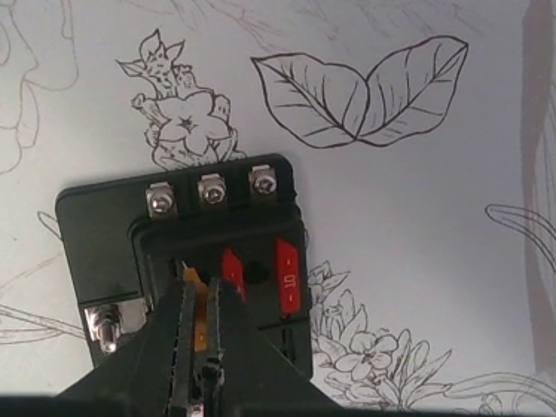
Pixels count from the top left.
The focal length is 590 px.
Can you estimate how far the spot at 457,399 is from the spot at 296,67? Answer in centimeters. Number only. -> 14.8
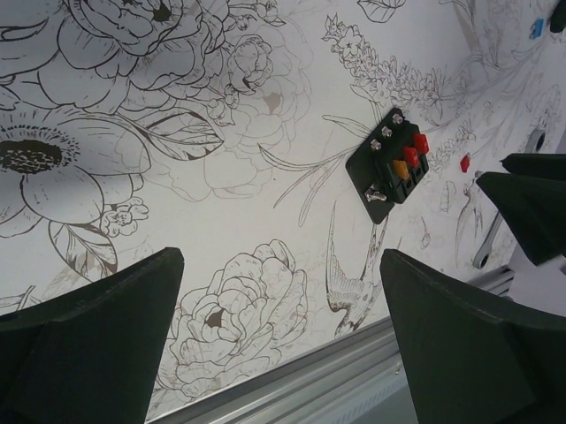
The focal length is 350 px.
Can you estimate how far the spot at 440,376 is from the spot at 274,185? Answer in centimeters. Number only. -> 16.6
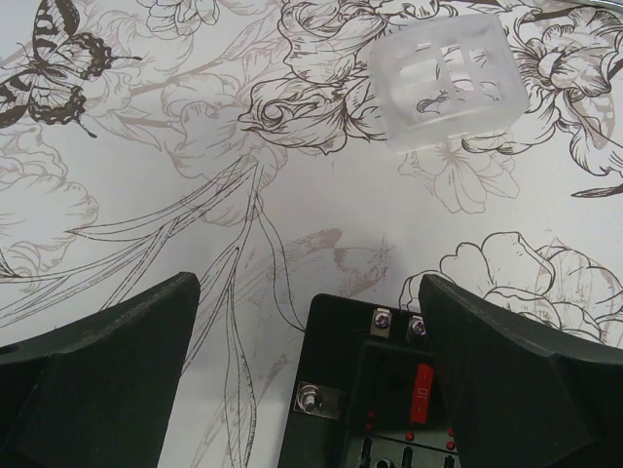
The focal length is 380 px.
Can you estimate how far the spot at 314,240 is from the spot at 388,94? Answer in centimeters. Number only. -> 7.6
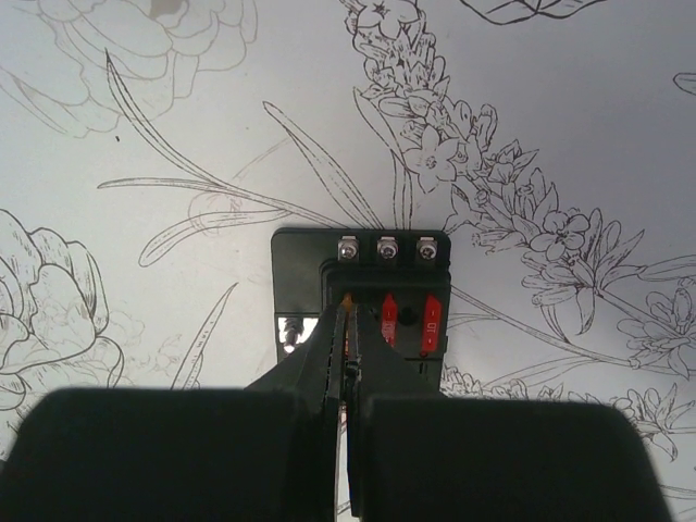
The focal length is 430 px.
Can you estimate how far the spot at 356,335 is from the spot at 586,212? Answer in centimeters. Number only. -> 11.5
